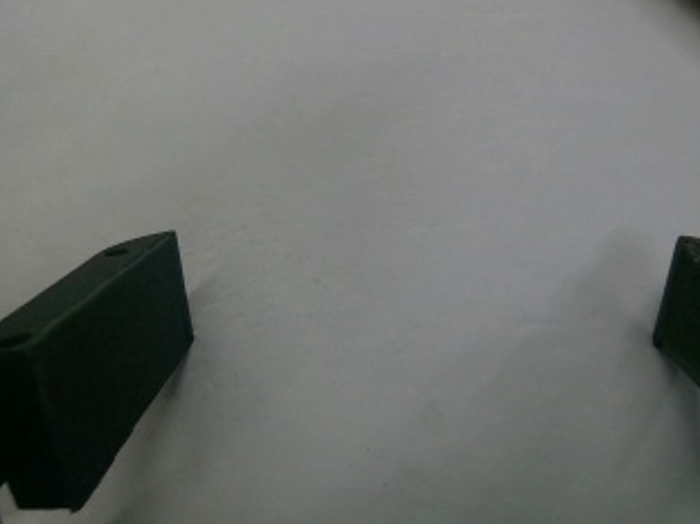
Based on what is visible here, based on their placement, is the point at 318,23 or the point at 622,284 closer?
the point at 622,284

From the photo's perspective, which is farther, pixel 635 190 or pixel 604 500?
pixel 635 190

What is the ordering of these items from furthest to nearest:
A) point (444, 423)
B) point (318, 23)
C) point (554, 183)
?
point (318, 23) > point (554, 183) > point (444, 423)

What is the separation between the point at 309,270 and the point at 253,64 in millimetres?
61

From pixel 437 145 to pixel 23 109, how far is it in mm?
100

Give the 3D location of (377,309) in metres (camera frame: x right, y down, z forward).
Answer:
(0.006, 0.010, 0.098)

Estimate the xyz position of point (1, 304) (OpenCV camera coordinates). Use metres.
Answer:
(-0.070, 0.009, 0.104)

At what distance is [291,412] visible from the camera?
9.1 cm

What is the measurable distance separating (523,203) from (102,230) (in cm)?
9.2

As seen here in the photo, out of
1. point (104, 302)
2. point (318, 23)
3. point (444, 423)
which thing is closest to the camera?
point (104, 302)

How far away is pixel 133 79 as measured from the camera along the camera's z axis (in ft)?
0.42

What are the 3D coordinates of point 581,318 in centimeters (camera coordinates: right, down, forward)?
(4.7, 1.1, 9.5)

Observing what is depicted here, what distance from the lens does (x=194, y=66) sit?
0.422 ft

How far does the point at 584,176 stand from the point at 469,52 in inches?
1.80

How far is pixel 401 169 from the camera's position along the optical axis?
11.3cm

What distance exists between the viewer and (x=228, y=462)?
88 millimetres

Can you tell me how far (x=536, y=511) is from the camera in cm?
8.1

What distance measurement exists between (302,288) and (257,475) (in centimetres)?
3.6

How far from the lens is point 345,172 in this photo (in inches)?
4.44

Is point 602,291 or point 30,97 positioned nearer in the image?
point 602,291

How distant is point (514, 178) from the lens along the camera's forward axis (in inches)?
4.34

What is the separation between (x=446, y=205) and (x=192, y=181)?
0.06m

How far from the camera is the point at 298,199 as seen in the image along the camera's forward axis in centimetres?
11.0
